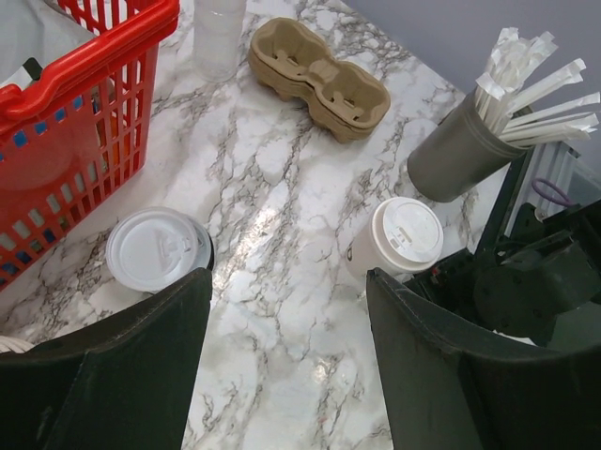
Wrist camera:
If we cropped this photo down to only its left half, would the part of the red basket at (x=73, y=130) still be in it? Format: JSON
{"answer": "yes"}

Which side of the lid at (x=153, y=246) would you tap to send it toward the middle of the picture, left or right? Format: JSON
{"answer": "left"}

